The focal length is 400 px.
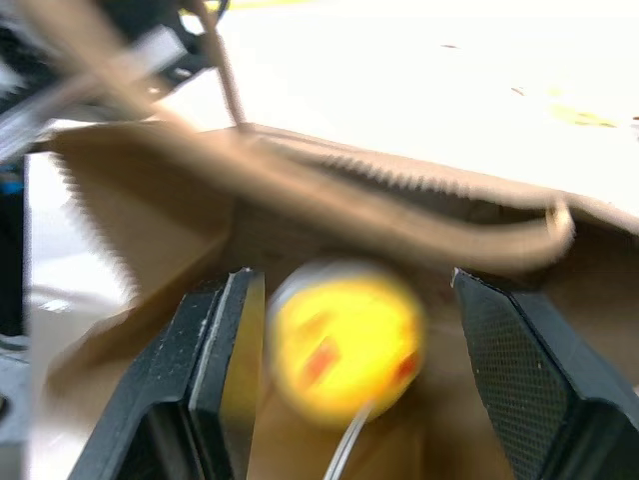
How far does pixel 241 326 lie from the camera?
68 mm

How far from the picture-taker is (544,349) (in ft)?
0.209

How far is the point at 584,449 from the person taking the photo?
58 millimetres

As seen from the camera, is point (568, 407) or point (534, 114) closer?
point (568, 407)

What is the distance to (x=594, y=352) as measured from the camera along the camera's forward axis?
6.4cm

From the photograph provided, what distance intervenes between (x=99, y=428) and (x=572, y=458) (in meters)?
0.071

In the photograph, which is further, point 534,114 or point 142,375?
point 534,114

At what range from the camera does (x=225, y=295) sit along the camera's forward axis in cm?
7.4

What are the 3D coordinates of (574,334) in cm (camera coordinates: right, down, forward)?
(4.5, 1.6, 6.7)

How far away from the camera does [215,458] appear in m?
0.059

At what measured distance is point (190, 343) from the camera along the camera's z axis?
6.3cm

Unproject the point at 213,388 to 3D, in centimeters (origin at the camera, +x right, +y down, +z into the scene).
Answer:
(-1.5, 2.2, 5.7)

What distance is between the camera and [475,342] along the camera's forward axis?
8.8 cm

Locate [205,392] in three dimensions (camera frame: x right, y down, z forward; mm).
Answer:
(-16, 22, 57)

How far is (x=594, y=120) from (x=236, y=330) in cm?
47.6

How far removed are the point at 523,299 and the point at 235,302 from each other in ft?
0.178

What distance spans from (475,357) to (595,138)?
40.5cm

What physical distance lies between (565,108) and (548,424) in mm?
447

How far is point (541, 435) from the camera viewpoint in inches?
2.47
